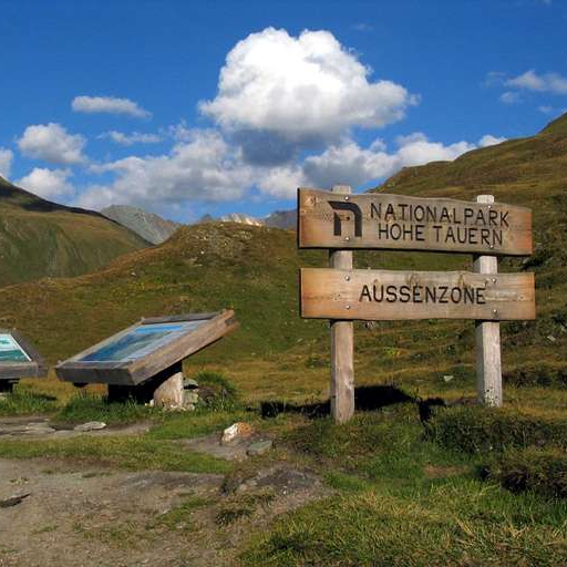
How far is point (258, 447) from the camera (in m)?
9.773
